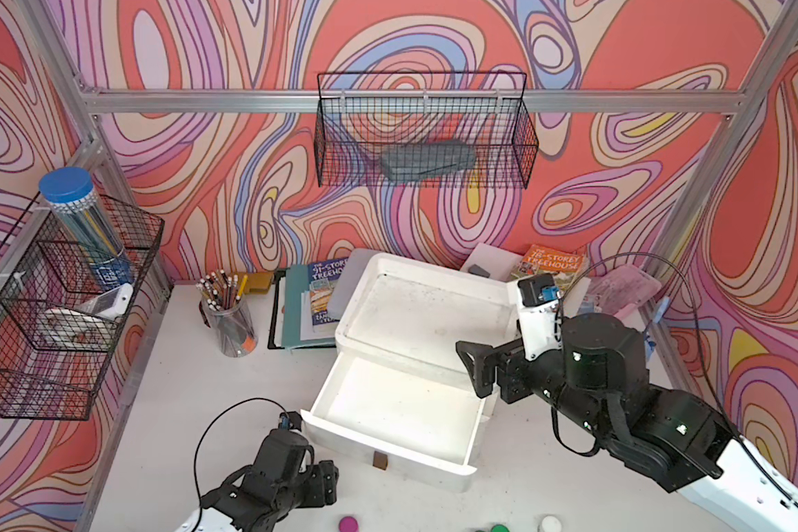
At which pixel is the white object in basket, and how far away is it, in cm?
(105, 306), 74.1 cm
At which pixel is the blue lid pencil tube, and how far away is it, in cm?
(70, 190), 70.2 cm
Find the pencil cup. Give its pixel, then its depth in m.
(221, 292), 1.003 m
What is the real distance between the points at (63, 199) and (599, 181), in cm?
96.9
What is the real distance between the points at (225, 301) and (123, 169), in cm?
33.7
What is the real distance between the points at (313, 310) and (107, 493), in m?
0.518
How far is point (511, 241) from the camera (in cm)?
117.0
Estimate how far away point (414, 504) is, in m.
0.887
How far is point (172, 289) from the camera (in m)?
1.224
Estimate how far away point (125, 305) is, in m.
0.738
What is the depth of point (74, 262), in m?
0.782
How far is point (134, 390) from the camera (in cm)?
102.8
